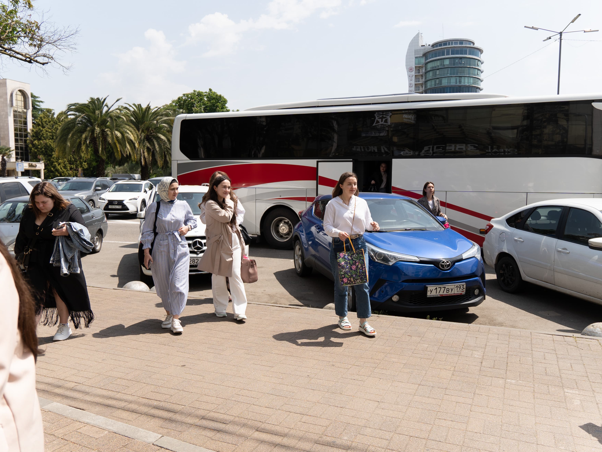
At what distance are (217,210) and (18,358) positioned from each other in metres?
4.64

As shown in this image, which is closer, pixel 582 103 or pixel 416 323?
pixel 416 323

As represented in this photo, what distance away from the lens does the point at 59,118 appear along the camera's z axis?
217 ft

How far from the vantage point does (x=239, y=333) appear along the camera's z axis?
5866mm

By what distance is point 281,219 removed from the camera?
42.7ft

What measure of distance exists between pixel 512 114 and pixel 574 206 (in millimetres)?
4136

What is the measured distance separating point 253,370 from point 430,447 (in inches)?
74.2

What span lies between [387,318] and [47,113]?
78.3m

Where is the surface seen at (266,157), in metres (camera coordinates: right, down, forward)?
(-0.88, -1.76, 13.03)

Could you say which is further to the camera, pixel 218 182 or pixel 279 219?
pixel 279 219

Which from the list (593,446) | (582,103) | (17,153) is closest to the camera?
(593,446)

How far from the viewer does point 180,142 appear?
46.0 feet

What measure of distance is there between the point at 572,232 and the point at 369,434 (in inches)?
199

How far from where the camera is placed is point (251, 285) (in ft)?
29.9

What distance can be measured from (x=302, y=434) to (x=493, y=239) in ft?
20.6

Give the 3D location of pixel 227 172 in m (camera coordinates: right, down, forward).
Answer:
(-1.95, -1.42, 13.35)

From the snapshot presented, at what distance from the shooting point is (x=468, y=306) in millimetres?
6563

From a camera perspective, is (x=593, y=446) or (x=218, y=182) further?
(x=218, y=182)

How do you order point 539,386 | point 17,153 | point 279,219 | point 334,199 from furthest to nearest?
1. point 17,153
2. point 279,219
3. point 334,199
4. point 539,386

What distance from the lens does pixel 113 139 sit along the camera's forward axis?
35.3 metres

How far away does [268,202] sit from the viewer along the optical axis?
13.0 metres

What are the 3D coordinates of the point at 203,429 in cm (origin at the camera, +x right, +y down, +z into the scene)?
(-69, 144, 360)

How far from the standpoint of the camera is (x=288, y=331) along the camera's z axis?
5.94m
